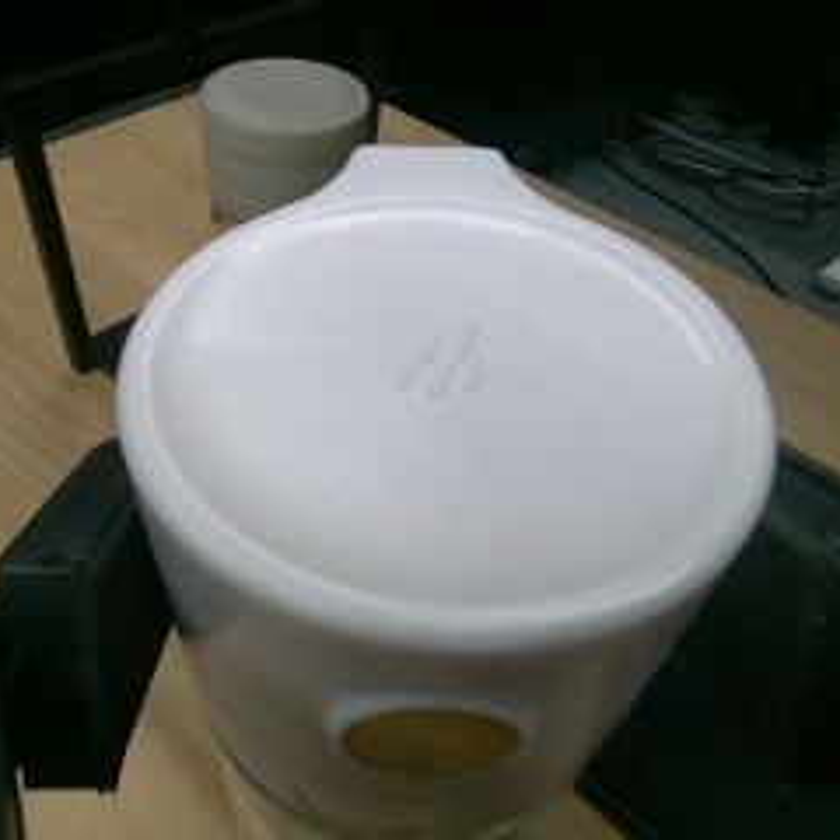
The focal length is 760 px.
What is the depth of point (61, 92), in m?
0.28
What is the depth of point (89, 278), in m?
0.42
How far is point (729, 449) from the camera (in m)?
0.07
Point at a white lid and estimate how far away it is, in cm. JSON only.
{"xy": [446, 425], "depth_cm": 6.8}
